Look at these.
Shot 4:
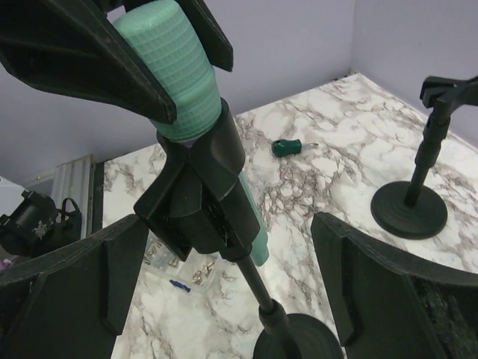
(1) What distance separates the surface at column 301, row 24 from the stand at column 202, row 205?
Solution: 28 inches
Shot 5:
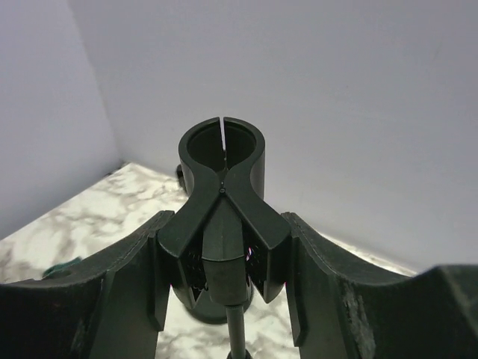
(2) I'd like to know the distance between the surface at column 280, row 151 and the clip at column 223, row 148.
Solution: 13 inches
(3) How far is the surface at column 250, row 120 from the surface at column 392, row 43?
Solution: 10 inches
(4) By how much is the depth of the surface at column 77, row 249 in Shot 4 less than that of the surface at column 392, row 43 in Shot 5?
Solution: 10 inches
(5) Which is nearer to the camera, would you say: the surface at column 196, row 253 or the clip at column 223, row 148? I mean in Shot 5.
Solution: The surface at column 196, row 253
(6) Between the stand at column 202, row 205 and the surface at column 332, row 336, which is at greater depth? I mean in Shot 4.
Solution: The surface at column 332, row 336
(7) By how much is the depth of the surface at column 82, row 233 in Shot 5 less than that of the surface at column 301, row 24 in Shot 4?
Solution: 5 inches
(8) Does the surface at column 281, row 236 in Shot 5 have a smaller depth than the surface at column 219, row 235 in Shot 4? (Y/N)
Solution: Y
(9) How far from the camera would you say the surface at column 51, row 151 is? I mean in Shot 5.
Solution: 25 inches
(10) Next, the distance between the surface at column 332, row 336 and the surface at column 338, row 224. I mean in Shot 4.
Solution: 12 inches
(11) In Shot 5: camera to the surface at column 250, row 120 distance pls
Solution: 20 inches
